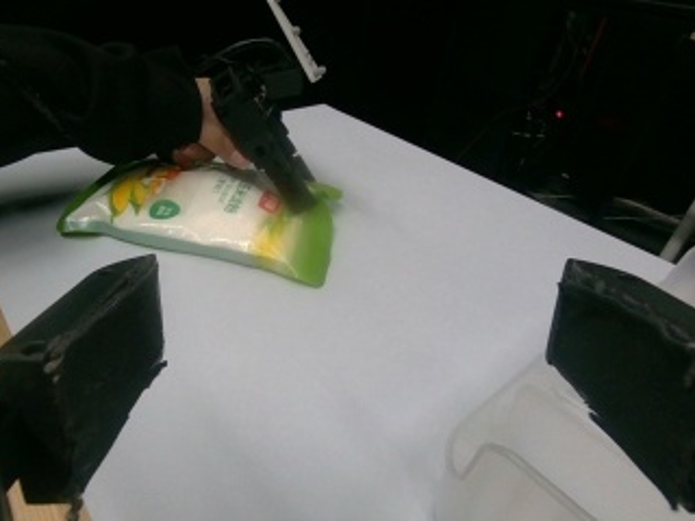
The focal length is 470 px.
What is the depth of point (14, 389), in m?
0.060
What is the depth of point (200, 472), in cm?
23.7
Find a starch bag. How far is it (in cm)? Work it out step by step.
Position in the image: (207, 211)
Edges: (87, 187), (331, 238)
Apparent size = sqrt((331 - 87)**2 + (238 - 187)**2) = 249 px
Physical size ~ 22.2 cm
Depth = focal length * physical size / apparent size = 470 * 22.2 / 249 = 41.9 cm
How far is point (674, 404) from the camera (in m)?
0.068
